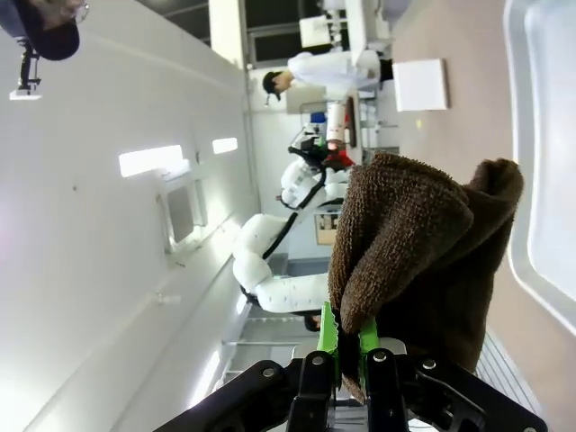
**Say the depth of point (91,220). Answer in m. No need to be exact. Just the number.**
1.9

**How far is point (175,341) located from point (74,405)? Answer in m. No need to be exact. Just the number.**
1.4

**Does the camera see point (283,319) from a shorter distance than point (175,341)? True or false?**
False.

**Compare the depth of point (535,240) and point (74,405). Which is farther?**
point (74,405)

**Report the point-to-point distance between point (91,220) and point (535,240). Answer in m. No need to be exact. Just the number.**
2.2

**I need to know if point (51,380) is closer than 3 m to the camera. True or false?**
True.

